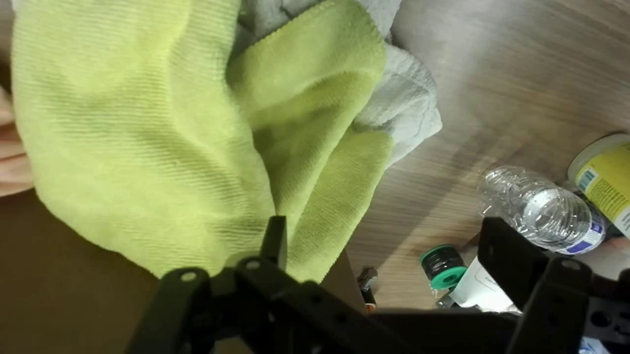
Query: Need the farther of the yellow-labelled container at (605, 182) and the surface at (275, 77) from the camera.
Result: The yellow-labelled container at (605, 182)
Query: Guess how far the surface at (520, 207) is from the lens. Report lengths in centimeters.
Result: ~31.5 centimetres
Query: Please tell me the depth of the surface at (611, 327) as seen from the camera. Report lengths in centimeters.
Result: ~11.2 centimetres
Query: Out of the surface at (156, 221) and the surface at (105, 94), which is closer in?
Result: The surface at (105, 94)
Query: Which of the surface at (517, 240) and the surface at (481, 291) is at the front, depth-wise?
Result: The surface at (517, 240)
Query: Between the surface at (520, 207) and the yellow-labelled container at (605, 182), what's the distance, in centimeters?
Result: ~9.8 centimetres
